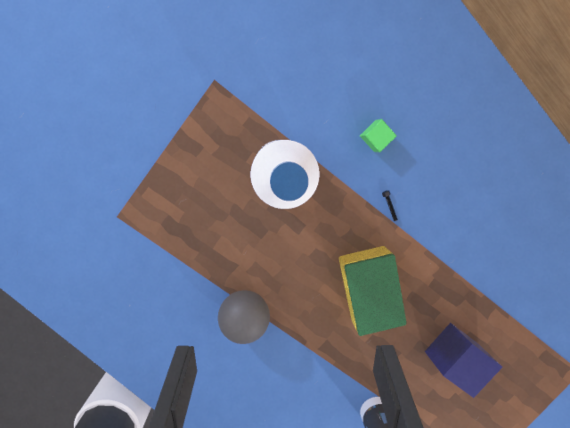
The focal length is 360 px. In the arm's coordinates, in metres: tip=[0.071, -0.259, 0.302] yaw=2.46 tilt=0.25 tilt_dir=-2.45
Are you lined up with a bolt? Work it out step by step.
Bolt: pixel (390, 204)
Spot straight below the gripper: (269, 198)
Gap right in the picture ≈ 0.159 m
Gap up in the picture ≈ -0.009 m
Picture right, in the arm's axes = (cos(yaw), sin(yaw)) = (cos(2.46), sin(2.46)) = (-0.777, 0.630)
Picture up, in the arm's axes = (-sin(yaw), cos(yaw)) = (-0.630, -0.777)
Move = gap right × picture right + gap up × picture up = 0.159 × (-0.777, 0.630) + (-0.009) × (-0.630, -0.777) = (-0.118, 0.107) m
Target = tip + move = (0.071, -0.259) + (-0.118, 0.107) = (-0.047, -0.152) m
Length of the move = √((-0.118)² + 0.107²) = 0.159 m
Lined up (within 0.02 m)? 0.159 ≥ 0.02, so no
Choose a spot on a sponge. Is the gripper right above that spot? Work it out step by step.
Sponge: pixel (373, 290)
Spot straight below the gripper: (269, 198)
Gap right in the picture ≈ 0.130 m
Gap up in the picture ≈ -0.113 m
Picture right, in the arm's axes = (cos(yaw), sin(yaw)) = (cos(2.46), sin(2.46)) = (-0.777, 0.630)
Picture up, in the arm's axes = (-sin(yaw), cos(yaw)) = (-0.630, -0.777)
Move = gap right × picture right + gap up × picture up = 0.130 × (-0.777, 0.630) + (-0.113) × (-0.630, -0.777) = (-0.030, 0.170) m
Target = tip + move = (0.071, -0.259) + (-0.030, 0.170) = (0.041, -0.089) m
Length of the move = √((-0.030)² + 0.170²) = 0.173 m
Lined up (within 0.02 m)? 0.173 ≥ 0.02, so no
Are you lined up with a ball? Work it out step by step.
Ball: pixel (243, 316)
Spot straight below the gripper: (269, 198)
Gap right in the picture ≈ -0.033 m
Gap up in the picture ≈ -0.134 m
Picture right, in the arm's axes = (cos(yaw), sin(yaw)) = (cos(2.46), sin(2.46)) = (-0.777, 0.630)
Picture up, in the arm's axes = (-sin(yaw), cos(yaw)) = (-0.630, -0.777)
Move = gap right × picture right + gap up × picture up = -0.033 × (-0.777, 0.630) + (-0.134) × (-0.630, -0.777) = (0.110, 0.083) m
Target = tip + move = (0.071, -0.259) + (0.110, 0.083) = (0.181, -0.176) m
Length of the move = √(0.110² + 0.083²) = 0.138 m
Lined up (within 0.02 m)? 0.138 ≥ 0.02, so no
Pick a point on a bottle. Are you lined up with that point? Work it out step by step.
Bottle: pixel (285, 174)
Spot straight below the gripper: (269, 198)
Gap right in the picture ≈ 0.009 m
Gap up in the picture ≈ 0.049 m
Picture right, in the arm's axes = (cos(yaw), sin(yaw)) = (cos(2.46), sin(2.46)) = (-0.777, 0.630)
Picture up, in the arm's axes = (-sin(yaw), cos(yaw)) = (-0.630, -0.777)
Move = gap right × picture right + gap up × picture up = 0.009 × (-0.777, 0.630) + 0.049 × (-0.630, -0.777) = (-0.038, -0.032) m
Target = tip + move = (0.071, -0.259) + (-0.038, -0.032) = (0.033, -0.291) m
Length of the move = √((-0.038)² + (-0.032)²) = 0.050 m
Lined up (within 0.02 m)? 0.050 ≥ 0.02, so no
